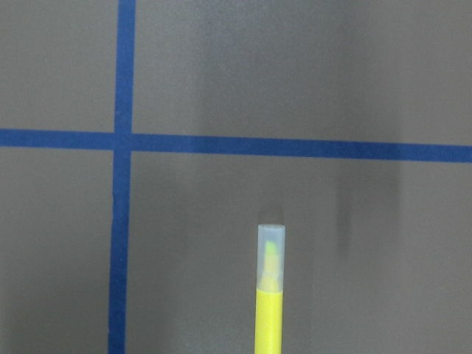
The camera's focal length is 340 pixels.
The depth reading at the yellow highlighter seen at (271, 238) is 19 cm.
